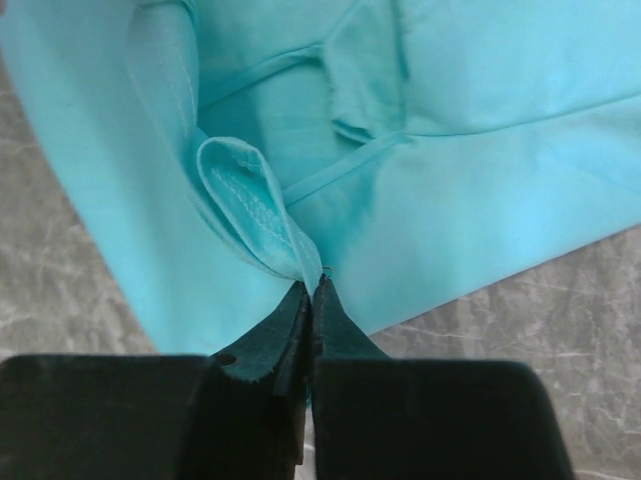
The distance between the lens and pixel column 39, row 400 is 3 cm.
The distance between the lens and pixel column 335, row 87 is 19 cm.
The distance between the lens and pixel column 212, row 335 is 23 cm.
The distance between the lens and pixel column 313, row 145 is 21 cm.
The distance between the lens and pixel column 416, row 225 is 20 cm.
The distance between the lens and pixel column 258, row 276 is 22 cm.
